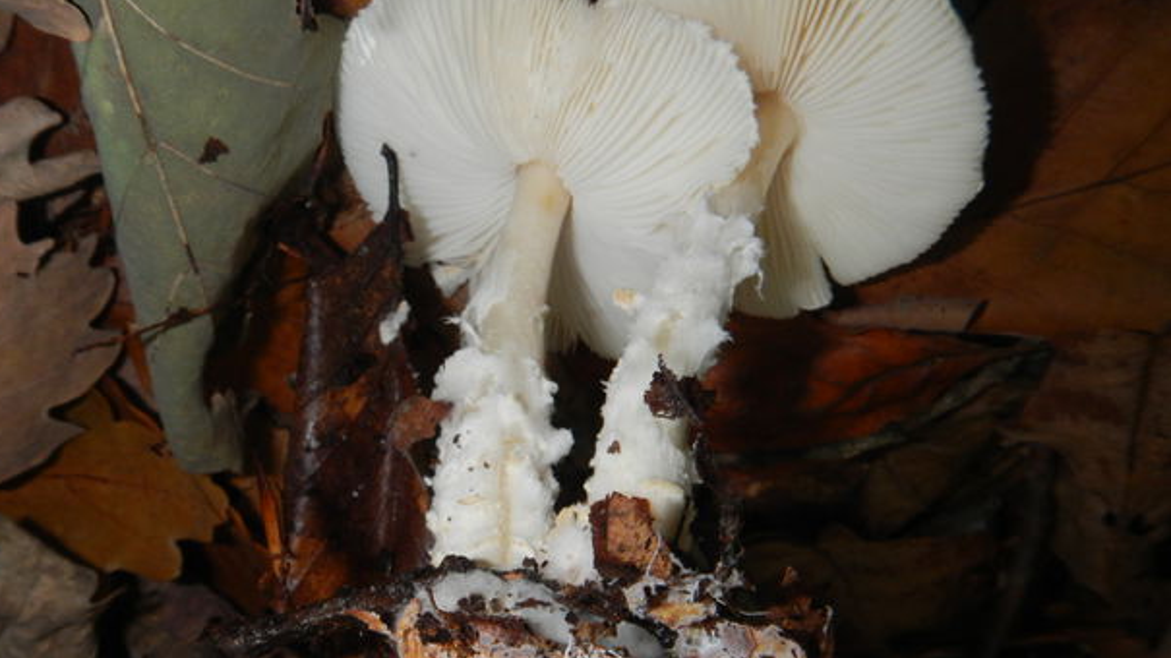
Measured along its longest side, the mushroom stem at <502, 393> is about 0.064 metres.
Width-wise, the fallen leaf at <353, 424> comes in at 0.025 metres.
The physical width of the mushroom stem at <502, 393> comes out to 0.019 metres.
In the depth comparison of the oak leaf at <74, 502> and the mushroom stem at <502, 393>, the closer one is the mushroom stem.
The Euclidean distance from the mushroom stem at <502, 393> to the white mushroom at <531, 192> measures 0.036 metres.
